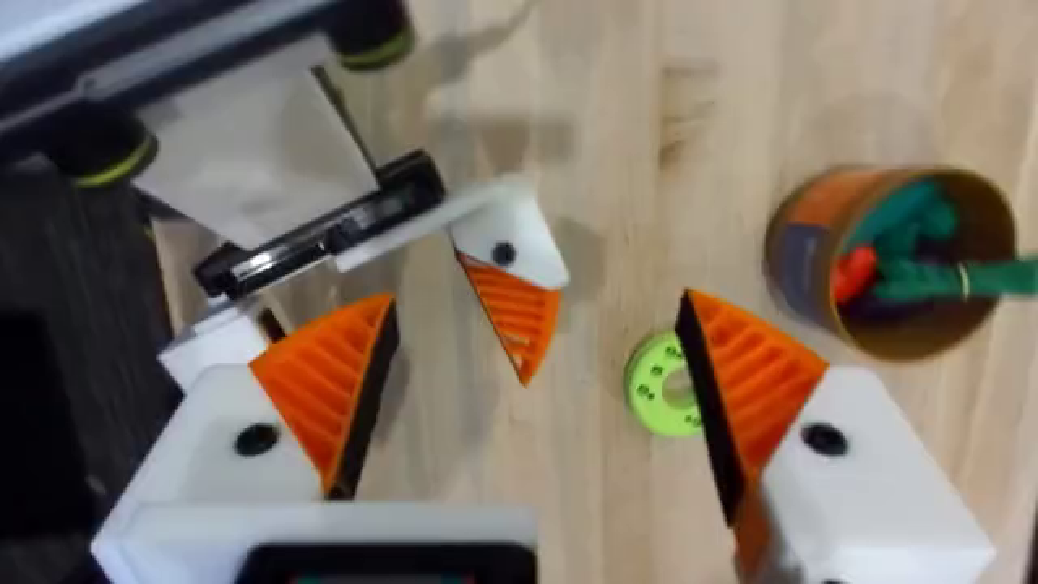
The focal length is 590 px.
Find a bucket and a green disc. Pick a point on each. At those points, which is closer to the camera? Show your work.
Bucket: at (823, 211), depth ≈ 41.2 cm
Green disc: at (669, 412), depth ≈ 48.1 cm
Comparison: 41.2 < 48.1
Closer to the camera: bucket
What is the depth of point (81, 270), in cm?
119.2
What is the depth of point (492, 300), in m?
0.275
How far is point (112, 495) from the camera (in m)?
1.339
